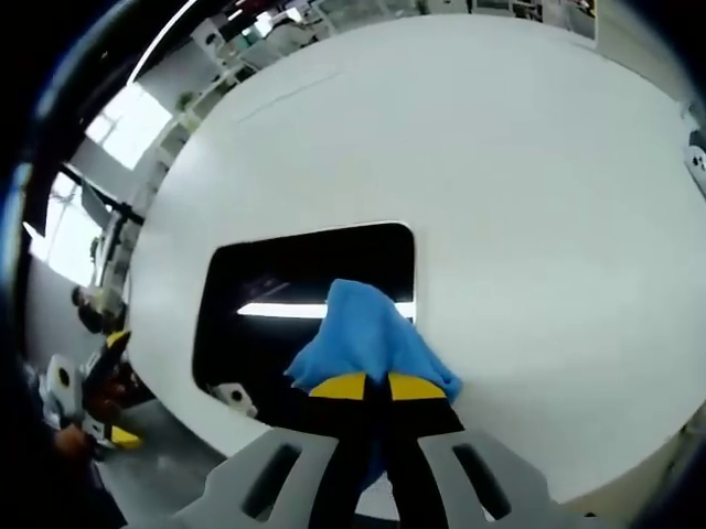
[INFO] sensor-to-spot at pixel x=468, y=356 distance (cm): 12.2
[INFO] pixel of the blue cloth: x=364, y=336
